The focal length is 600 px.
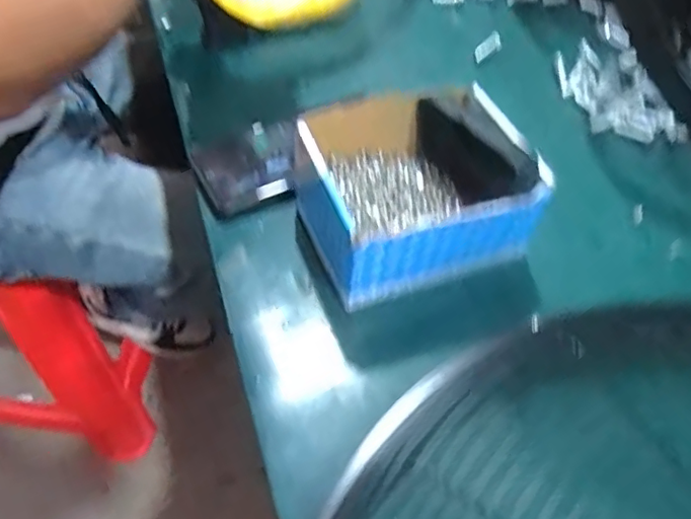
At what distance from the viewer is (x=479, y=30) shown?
0.610m

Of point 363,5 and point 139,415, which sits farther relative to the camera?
point 139,415

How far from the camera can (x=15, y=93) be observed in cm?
47.5

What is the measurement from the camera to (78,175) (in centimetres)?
66.1

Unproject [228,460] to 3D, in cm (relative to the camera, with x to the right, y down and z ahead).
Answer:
(-21.6, 37.1, 110.5)

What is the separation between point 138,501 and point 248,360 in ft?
2.747

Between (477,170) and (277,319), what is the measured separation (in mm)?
209

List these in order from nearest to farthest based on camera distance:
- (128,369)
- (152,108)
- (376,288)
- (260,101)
(376,288), (260,101), (152,108), (128,369)

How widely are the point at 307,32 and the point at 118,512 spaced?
0.888 m

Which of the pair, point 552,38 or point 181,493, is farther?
point 181,493

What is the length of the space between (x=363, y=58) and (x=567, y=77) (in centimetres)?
18.8

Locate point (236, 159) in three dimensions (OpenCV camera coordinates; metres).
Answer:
(-0.082, -0.075, 0.452)

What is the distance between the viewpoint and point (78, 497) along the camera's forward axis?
3.484ft

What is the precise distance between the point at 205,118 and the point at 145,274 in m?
0.253

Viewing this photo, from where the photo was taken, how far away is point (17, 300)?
795 mm

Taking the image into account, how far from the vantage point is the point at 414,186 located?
0.418 meters

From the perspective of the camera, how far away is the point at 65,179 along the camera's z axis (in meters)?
0.651

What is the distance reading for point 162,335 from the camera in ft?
3.377

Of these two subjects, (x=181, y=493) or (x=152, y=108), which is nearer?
(x=152, y=108)

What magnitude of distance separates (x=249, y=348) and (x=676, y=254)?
298mm

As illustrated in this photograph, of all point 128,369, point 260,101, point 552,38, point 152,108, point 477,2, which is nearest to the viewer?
point 260,101

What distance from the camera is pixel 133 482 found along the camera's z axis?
1.074 m

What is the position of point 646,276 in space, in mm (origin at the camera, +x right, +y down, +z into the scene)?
(209, 12, 415)
